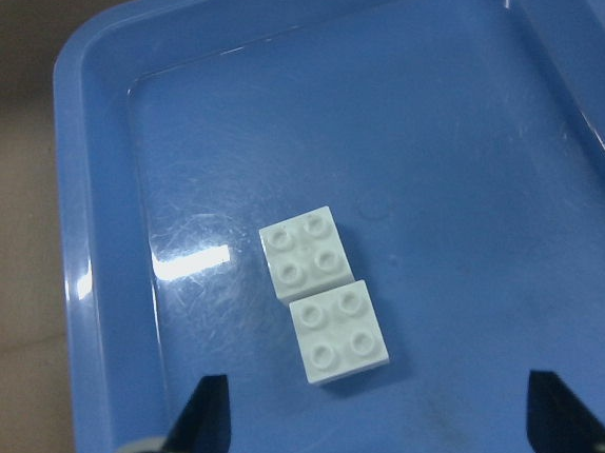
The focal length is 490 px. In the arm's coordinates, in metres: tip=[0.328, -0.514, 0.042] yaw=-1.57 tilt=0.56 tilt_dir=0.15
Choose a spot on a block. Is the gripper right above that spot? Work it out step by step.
Block: pixel (338, 333)
Where the gripper would land: (379, 394)
Gap right in the image ~ -0.014 m
Gap up in the image ~ 0.021 m
Image right, in the arm's axes = (cos(yaw), sin(yaw)) = (cos(-1.57), sin(-1.57)) = (0.001, -1.000)
Image up, in the arm's axes = (-sin(yaw), cos(yaw)) = (1.000, 0.001)
Move = gap right * image right + gap up * image up = -0.014 * (0.001, -1.000) + 0.021 * (1.000, 0.001) = (0.021, 0.014) m
Goal = tip + move = (0.328, -0.514) + (0.021, 0.014) = (0.349, -0.500) m
Length of the move = sqrt(0.021**2 + 0.014**2) = 0.025 m
Lined up (within 0.02 m)? 0.025 >= 0.02, so no
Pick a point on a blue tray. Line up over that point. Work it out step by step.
Blue tray: pixel (474, 104)
Where the gripper would land: (379, 394)
Gap right in the image ~ 0.053 m
Gap up in the image ~ 0.132 m
Image right, in the arm's axes = (cos(yaw), sin(yaw)) = (cos(-1.57), sin(-1.57)) = (0.001, -1.000)
Image up, in the arm's axes = (-sin(yaw), cos(yaw)) = (1.000, 0.001)
Move = gap right * image right + gap up * image up = 0.053 * (0.001, -1.000) + 0.132 * (1.000, 0.001) = (0.132, -0.053) m
Goal = tip + move = (0.328, -0.514) + (0.132, -0.053) = (0.460, -0.567) m
Length of the move = sqrt(0.132**2 + (-0.053)**2) = 0.142 m
Lined up to begin with (within 0.02 m)? 0.142 >= 0.02, so no
